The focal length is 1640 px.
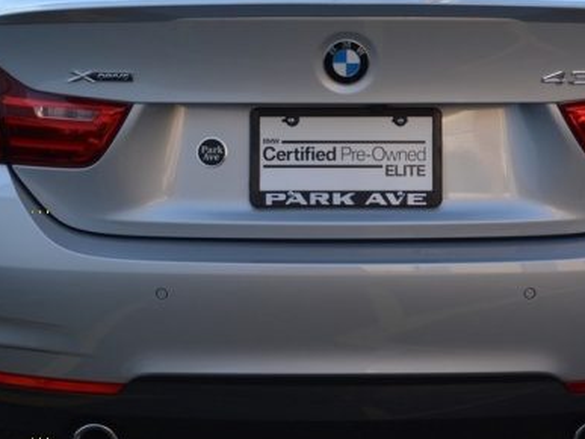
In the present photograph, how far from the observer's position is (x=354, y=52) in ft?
10.2

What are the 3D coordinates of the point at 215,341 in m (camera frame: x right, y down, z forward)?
(-0.15, 0.23, 3.13)

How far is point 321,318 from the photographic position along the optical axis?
10.2ft

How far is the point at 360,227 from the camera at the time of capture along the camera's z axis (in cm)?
315

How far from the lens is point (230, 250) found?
3138mm

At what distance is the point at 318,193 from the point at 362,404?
1.36 ft

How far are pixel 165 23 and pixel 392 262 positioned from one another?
63 cm

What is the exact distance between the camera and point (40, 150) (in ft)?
10.6

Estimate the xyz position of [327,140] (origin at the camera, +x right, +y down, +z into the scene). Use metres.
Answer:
(0.07, -0.15, 3.15)

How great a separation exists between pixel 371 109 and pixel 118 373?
2.30 feet

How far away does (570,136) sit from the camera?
3.17 m

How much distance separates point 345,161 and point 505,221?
1.08 feet

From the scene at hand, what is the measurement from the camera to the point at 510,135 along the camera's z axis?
316cm

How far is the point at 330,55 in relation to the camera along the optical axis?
311 centimetres

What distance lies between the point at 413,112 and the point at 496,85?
17 centimetres

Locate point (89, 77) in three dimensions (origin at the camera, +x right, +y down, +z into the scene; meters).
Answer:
(-0.39, -0.27, 3.16)

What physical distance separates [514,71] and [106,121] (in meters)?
0.79

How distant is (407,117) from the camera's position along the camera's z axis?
3146mm
